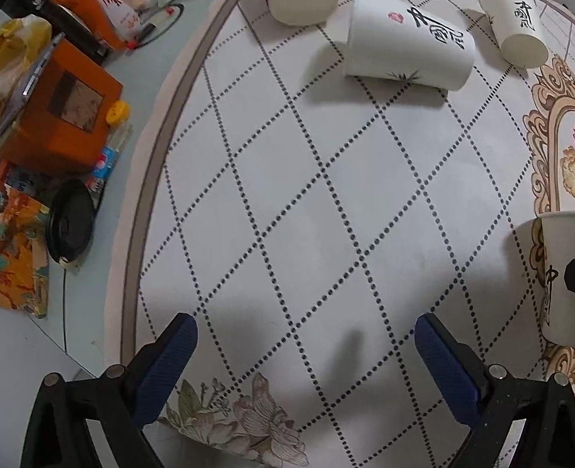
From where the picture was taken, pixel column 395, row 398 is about 13.8 cm away.
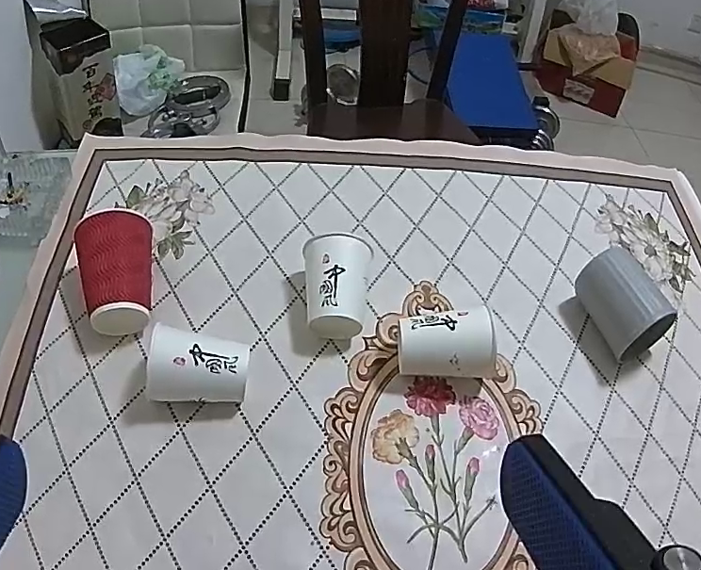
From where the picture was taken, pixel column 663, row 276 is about 65.7 cm away.
